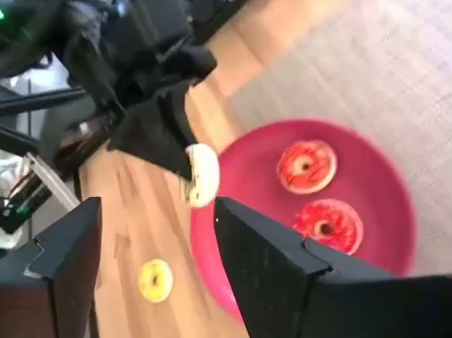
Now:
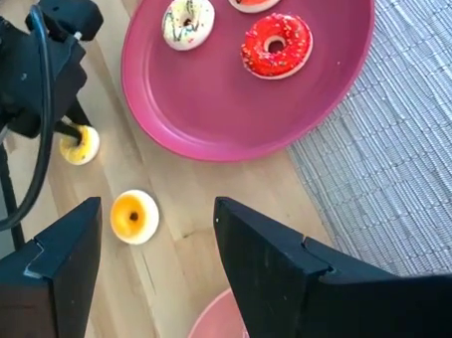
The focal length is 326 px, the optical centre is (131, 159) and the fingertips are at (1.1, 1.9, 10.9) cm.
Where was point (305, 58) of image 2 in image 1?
[354, 247]
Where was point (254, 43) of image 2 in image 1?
[304, 226]
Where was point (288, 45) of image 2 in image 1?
[337, 232]
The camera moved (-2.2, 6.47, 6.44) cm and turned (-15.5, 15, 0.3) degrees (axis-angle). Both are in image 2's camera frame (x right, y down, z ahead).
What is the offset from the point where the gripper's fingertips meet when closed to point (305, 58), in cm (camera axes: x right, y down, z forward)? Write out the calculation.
Same point in image 1: (354, 247)
Lens distortion: small
With the camera's turn undone = (354, 247) rotated by (15.5, -15, -0.3) degrees = (241, 150)
Parallax in y = 150 - 58 = 92 px
Pixels from centre = 150 - 159 = -9 px
Depth = (focal length · move down - pixels from centre · move ahead) / parallax = (326 · 6.47 - (-9) · 6.44) / 92 = (2109.22 - (-57.96)) / 92 = 2167.18 / 92 = 23.6 cm
Right of the camera = (x - centre x) · depth / focal length = (305 - 131) · 23.6 / 326 = 12.6 cm
Down from the camera = (y - centre y) · depth / focal length = (58 - 159) · 23.6 / 326 = -7.3 cm
Offset = (right, down, depth) - fingertips = (12.6, -7.3, 23.6) - (1.1, 1.9, 10.9) = (11.5, -9.2, 12.7) cm
If I closed now, would that point be between the fingertips? no
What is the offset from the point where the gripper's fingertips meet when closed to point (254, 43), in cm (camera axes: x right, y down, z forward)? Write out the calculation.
Same point in image 1: (304, 226)
Lens distortion: small
With the camera's turn undone = (304, 226) rotated by (15.5, -15, -0.3) degrees = (204, 134)
Parallax in y = 134 - 43 = 91 px
Pixels from centre = 134 - 159 = -25 px
Depth = (focal length · move down - pixels from centre · move ahead) / parallax = (326 · 6.47 - (-25) · 6.44) / 91 = (2109.22 - (-161)) / 91 = 2270.22 / 91 = 24.9 cm
Right of the camera = (x - centre x) · depth / focal length = (254 - 131) · 24.9 / 326 = 9.4 cm
Down from the camera = (y - centre y) · depth / focal length = (43 - 159) · 24.9 / 326 = -8.9 cm
Offset = (right, down, depth) - fingertips = (9.4, -8.9, 24.9) - (1.1, 1.9, 10.9) = (8.3, -10.8, 14.0) cm
If I closed now, would that point be between the fingertips? no
